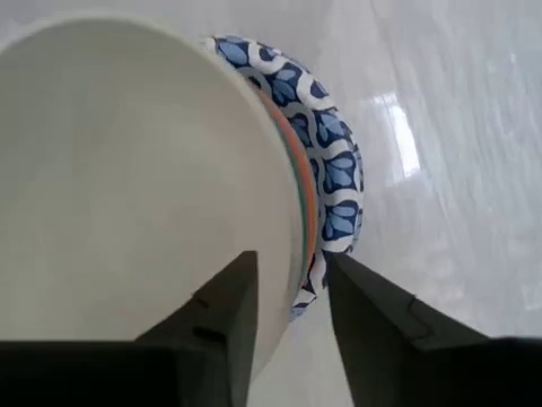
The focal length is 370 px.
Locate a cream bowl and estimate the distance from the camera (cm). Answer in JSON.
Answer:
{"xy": [106, 180], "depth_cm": 18.8}

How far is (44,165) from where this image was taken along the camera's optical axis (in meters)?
0.174

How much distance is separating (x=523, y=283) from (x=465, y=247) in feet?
0.131

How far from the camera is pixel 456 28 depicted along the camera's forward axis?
9.49 inches

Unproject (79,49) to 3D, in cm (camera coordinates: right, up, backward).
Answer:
(-7.8, 6.3, -14.4)

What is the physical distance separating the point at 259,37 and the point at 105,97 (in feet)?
0.449

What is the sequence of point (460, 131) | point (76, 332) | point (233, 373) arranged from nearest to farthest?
point (233, 373)
point (76, 332)
point (460, 131)

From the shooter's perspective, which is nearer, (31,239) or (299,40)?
(31,239)

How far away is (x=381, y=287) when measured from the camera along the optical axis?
79mm

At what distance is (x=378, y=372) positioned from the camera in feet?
0.227

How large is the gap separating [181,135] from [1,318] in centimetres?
11.6

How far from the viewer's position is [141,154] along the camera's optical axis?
0.611 ft

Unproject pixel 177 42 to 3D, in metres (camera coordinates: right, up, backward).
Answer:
(-0.036, 0.061, -0.137)

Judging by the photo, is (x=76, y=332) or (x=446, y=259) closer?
(x=76, y=332)

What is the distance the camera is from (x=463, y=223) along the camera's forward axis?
0.783 ft

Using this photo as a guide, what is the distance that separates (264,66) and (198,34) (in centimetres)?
9.0

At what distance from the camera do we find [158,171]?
0.189 meters

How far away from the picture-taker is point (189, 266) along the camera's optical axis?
19.1cm
